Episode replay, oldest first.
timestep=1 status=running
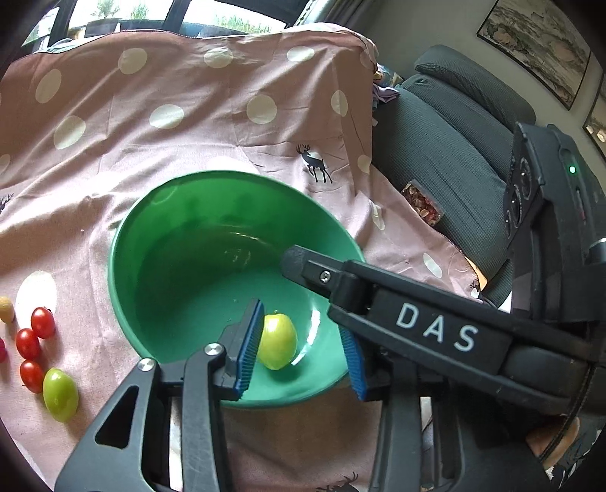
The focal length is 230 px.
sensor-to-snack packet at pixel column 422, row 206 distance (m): 0.525
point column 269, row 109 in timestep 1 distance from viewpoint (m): 0.432
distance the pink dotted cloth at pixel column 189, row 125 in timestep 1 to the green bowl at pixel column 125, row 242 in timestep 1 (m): 0.334
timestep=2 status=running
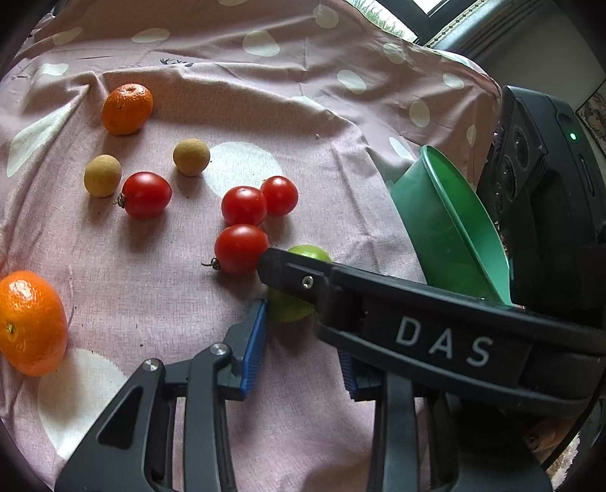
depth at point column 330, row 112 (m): 0.226
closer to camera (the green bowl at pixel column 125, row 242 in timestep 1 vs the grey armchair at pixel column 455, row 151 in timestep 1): green bowl
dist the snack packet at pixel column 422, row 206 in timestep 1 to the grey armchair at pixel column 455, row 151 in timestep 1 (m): 0.257
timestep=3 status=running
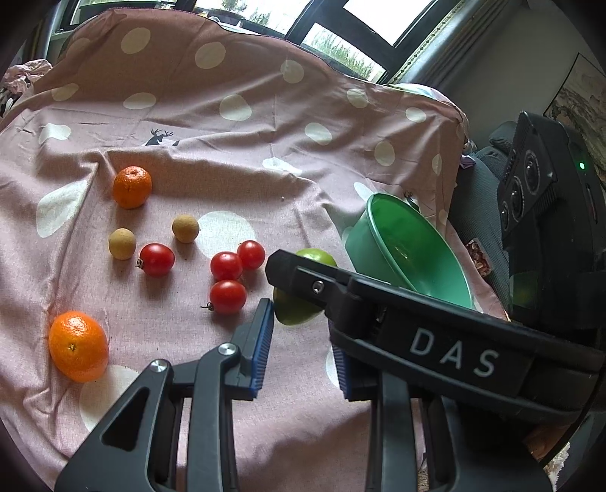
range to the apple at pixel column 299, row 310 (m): 0.111
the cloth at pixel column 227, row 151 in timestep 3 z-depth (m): 0.313
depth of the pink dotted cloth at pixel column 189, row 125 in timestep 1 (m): 0.356
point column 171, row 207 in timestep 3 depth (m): 0.217
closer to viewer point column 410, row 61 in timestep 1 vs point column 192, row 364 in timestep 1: point column 192, row 364 in timestep 1
